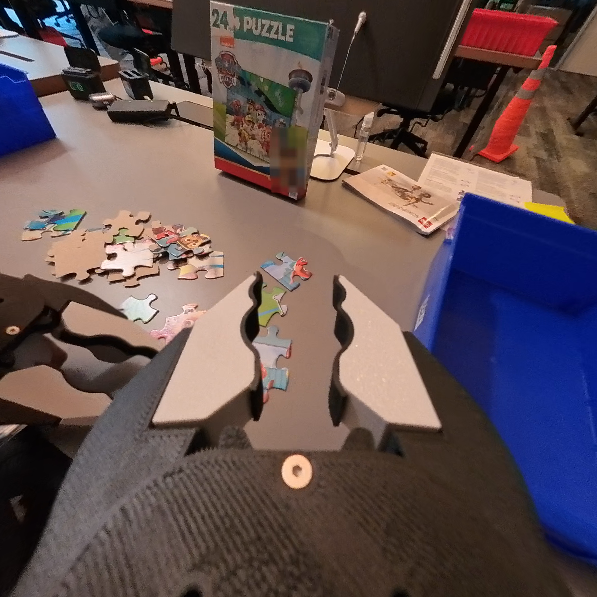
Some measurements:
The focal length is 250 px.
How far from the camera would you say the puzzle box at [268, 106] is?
0.375m
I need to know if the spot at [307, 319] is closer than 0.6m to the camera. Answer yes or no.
yes
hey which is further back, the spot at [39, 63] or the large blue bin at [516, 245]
the spot at [39, 63]
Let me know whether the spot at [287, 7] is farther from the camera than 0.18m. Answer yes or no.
yes
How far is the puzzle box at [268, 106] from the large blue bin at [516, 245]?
0.394m
